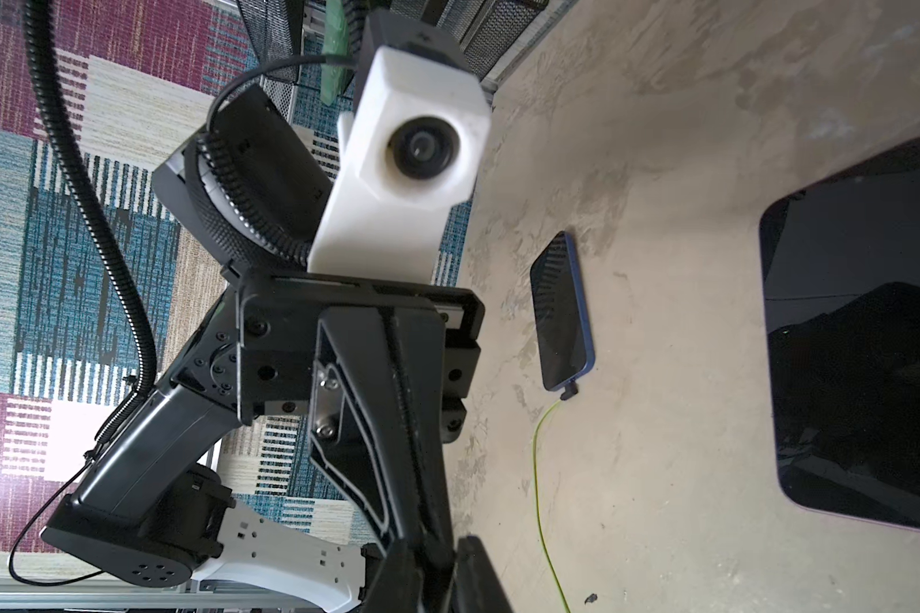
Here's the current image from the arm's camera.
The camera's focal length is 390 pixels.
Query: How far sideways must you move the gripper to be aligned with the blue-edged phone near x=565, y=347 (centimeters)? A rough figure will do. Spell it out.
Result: Thirteen centimetres to the right.
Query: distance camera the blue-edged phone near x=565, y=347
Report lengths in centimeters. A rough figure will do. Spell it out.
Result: Thirty-eight centimetres.
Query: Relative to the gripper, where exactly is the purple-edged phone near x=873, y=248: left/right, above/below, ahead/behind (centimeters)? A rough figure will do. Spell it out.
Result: Nineteen centimetres to the right, five centimetres up, eleven centimetres forward.
